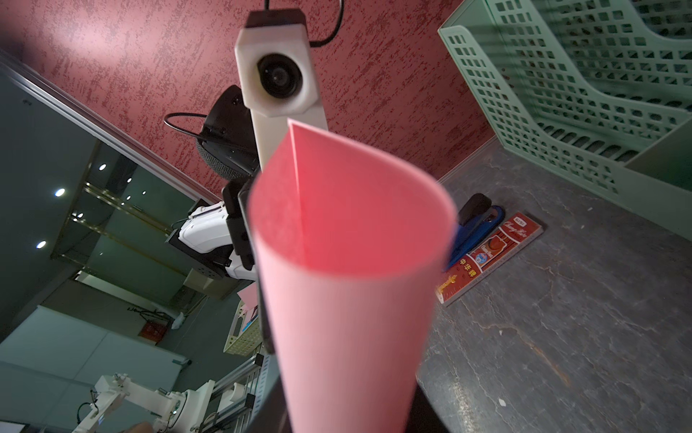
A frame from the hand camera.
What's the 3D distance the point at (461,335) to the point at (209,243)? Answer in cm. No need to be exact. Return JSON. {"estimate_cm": 43}
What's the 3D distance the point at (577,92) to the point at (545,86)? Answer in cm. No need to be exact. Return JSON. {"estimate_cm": 6}
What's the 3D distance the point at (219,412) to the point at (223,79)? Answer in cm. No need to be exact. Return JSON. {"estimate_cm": 90}
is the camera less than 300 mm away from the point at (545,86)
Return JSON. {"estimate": false}
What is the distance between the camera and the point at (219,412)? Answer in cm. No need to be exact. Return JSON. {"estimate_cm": 76}
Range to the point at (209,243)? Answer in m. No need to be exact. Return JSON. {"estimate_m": 0.39}
